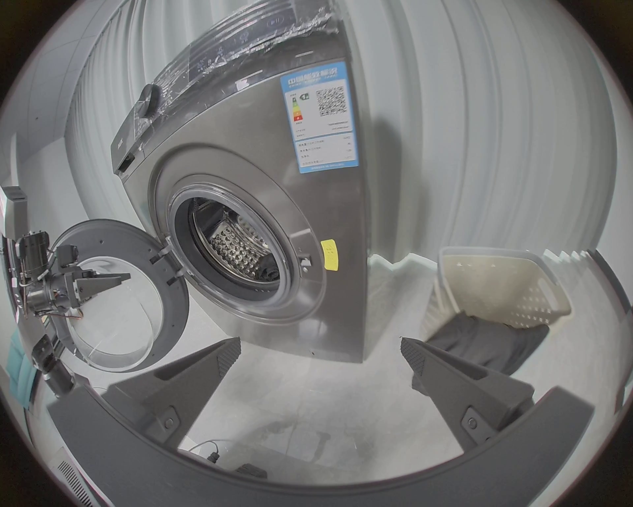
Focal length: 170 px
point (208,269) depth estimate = 44.9 cm
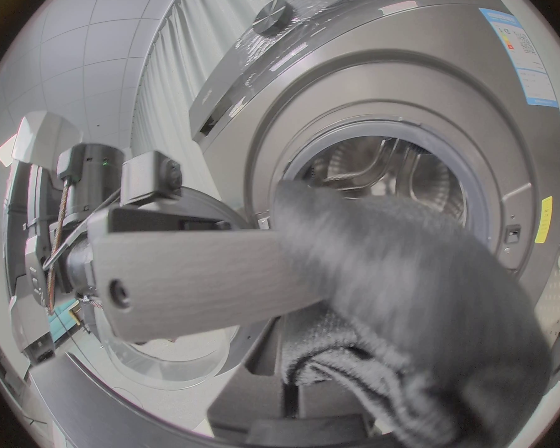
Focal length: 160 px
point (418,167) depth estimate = 32.7 cm
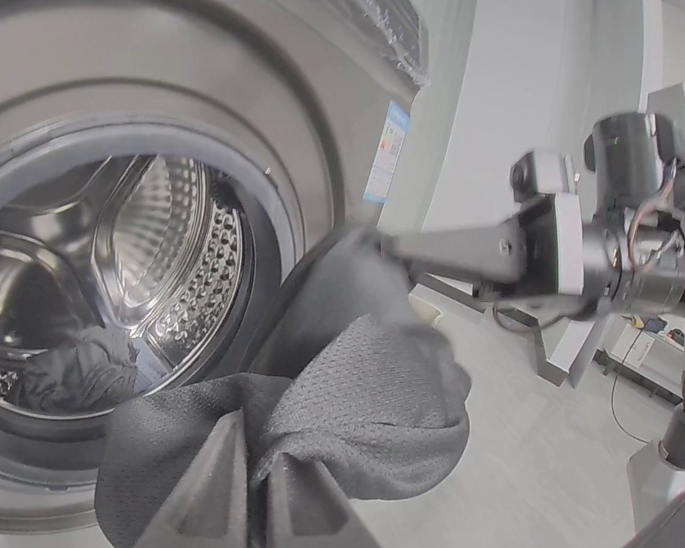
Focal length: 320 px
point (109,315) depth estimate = 45.0 cm
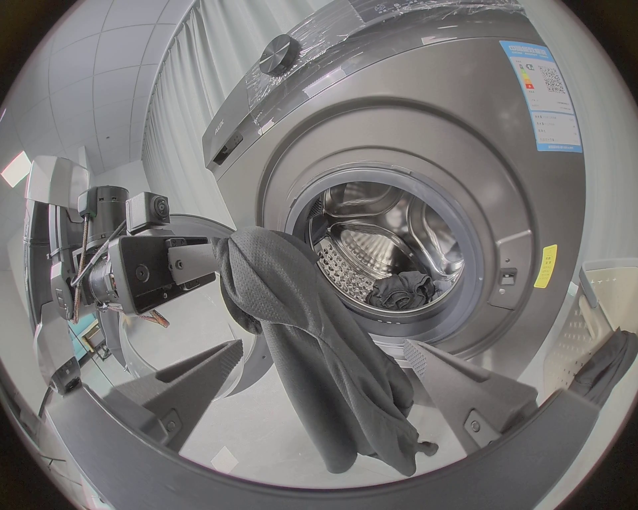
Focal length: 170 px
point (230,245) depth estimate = 10.5 cm
